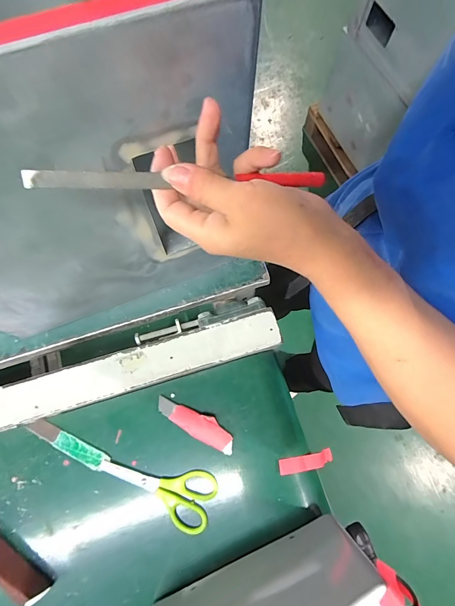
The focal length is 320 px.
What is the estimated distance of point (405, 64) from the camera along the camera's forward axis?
3.120 ft

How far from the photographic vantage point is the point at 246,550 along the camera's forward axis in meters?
0.34

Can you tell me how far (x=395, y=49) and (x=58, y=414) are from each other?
126.0 centimetres

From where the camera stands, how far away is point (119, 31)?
0.16m

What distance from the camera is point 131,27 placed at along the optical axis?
16.0 cm

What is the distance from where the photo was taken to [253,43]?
191 mm

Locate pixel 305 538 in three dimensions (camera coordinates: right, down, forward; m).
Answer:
(0.077, 0.234, 0.321)

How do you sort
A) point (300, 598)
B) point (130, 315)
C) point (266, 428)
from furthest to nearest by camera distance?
point (130, 315) → point (266, 428) → point (300, 598)

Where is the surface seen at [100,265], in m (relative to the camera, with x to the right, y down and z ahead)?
(-0.129, -0.038, 0.329)

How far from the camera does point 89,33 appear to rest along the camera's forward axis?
0.510 ft

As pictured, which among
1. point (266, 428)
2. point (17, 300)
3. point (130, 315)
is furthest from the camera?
point (130, 315)

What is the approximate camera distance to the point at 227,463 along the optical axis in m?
0.37

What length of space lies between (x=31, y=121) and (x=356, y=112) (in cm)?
128.8

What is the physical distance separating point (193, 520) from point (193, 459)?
59 millimetres

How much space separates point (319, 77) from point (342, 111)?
579mm

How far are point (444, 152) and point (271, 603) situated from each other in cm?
33.9

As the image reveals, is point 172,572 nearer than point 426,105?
No

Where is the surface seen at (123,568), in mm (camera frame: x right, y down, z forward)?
(-110, 282, 345)

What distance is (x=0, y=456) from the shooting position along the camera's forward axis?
37.0 centimetres

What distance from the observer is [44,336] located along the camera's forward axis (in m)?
0.42

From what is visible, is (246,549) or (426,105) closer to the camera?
(426,105)

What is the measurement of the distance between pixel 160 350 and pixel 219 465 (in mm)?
150

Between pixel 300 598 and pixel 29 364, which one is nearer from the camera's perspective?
pixel 300 598
